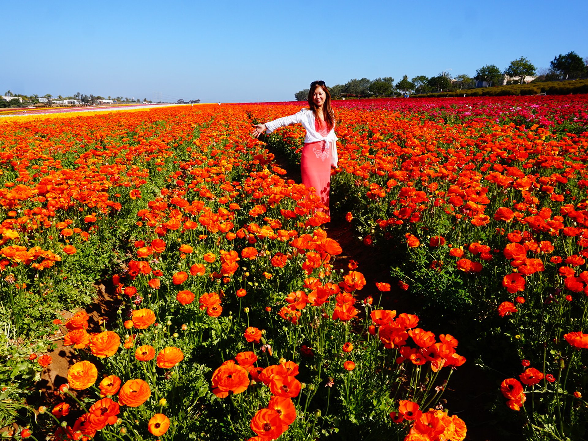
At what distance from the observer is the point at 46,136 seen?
9.17 meters

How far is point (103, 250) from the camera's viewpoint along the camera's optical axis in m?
3.69

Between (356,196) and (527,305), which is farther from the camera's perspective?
(356,196)

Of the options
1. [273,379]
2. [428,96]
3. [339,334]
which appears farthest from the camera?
[428,96]

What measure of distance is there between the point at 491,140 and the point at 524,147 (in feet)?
1.84

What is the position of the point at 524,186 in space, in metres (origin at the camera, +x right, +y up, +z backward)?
(2.63, 0.39, -3.67)

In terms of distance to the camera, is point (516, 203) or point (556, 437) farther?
point (516, 203)

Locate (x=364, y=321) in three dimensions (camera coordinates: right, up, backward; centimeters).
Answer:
(72, -103, -328)

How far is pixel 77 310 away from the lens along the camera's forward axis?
9.92 ft

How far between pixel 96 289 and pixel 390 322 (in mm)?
3088

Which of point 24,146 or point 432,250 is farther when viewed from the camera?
point 24,146

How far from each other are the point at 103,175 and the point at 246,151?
3808 millimetres

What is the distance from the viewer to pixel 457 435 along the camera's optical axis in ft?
4.50

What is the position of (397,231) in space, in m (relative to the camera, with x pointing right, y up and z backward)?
(1.33, -0.14, -4.11)

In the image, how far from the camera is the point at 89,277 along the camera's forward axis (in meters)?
3.26

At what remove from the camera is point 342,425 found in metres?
1.94

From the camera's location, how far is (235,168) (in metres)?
7.42

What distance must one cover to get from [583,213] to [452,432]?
2.64 meters

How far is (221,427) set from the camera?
1939 millimetres

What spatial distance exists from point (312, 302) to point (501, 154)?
4486mm

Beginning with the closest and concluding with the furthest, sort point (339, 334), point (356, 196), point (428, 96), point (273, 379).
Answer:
point (273, 379)
point (339, 334)
point (356, 196)
point (428, 96)

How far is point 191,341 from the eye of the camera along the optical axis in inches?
99.8

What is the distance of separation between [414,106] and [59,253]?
53.9 feet
